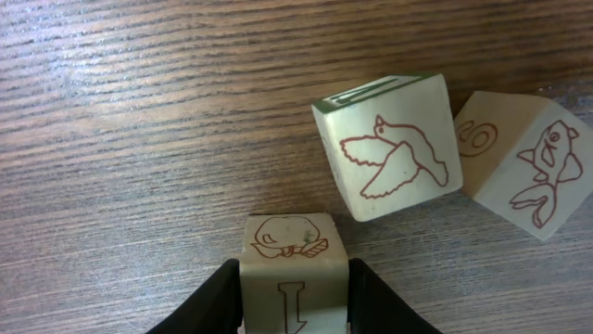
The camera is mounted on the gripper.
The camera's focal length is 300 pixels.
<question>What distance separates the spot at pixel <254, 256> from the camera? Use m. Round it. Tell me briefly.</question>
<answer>Close to 0.09 m.</answer>
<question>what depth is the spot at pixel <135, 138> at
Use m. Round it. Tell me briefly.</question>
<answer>It's roughly 0.10 m from the lens.</answer>
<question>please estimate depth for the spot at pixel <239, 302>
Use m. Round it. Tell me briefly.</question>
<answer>About 0.09 m from the camera.</answer>
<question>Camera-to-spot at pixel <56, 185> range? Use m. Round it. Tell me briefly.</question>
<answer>It's about 0.10 m away.</answer>
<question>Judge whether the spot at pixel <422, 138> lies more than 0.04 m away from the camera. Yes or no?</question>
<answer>yes</answer>
